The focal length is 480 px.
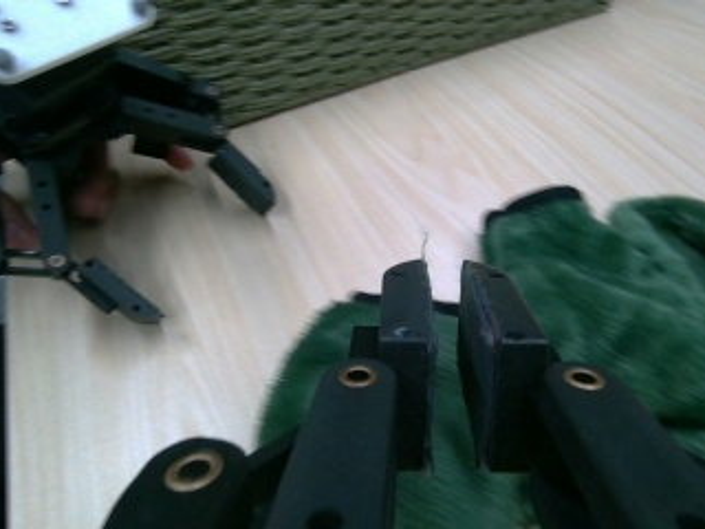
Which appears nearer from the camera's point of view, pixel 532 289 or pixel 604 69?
pixel 532 289

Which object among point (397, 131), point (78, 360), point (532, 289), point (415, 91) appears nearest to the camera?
point (532, 289)

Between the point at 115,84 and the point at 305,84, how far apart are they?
0.414 ft

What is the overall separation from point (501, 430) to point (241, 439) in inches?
5.85

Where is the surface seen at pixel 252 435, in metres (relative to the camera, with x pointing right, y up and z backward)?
(-0.040, -0.070, -0.200)

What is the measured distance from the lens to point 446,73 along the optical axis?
34.7 cm

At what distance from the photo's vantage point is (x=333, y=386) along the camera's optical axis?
0.068m

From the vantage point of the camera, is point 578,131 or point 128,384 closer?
point 128,384

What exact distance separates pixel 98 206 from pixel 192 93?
8.0 cm

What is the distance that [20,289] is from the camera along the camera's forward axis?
0.271 metres

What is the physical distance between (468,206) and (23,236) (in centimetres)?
21.1

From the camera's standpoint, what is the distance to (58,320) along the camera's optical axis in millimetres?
254

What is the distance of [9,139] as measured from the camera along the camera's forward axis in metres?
0.216

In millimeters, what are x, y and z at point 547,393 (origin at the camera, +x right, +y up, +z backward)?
(28, -19, -67)

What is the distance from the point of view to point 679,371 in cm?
13.5

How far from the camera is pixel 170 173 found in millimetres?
317

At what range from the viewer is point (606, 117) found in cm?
29.4
